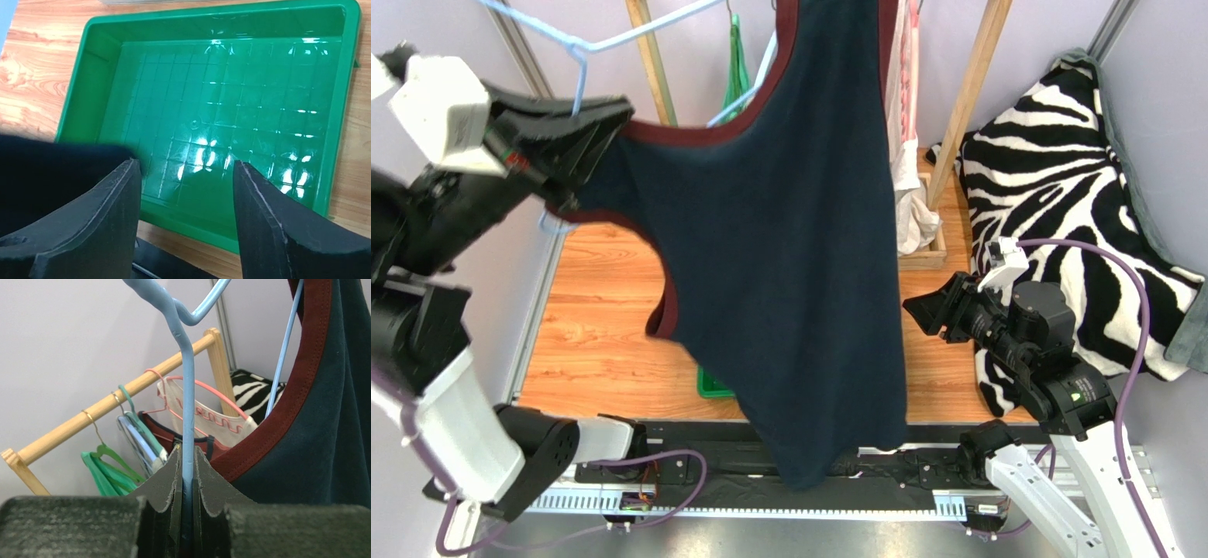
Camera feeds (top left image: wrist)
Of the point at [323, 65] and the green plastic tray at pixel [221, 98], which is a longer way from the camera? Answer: the green plastic tray at pixel [221, 98]
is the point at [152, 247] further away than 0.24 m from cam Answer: yep
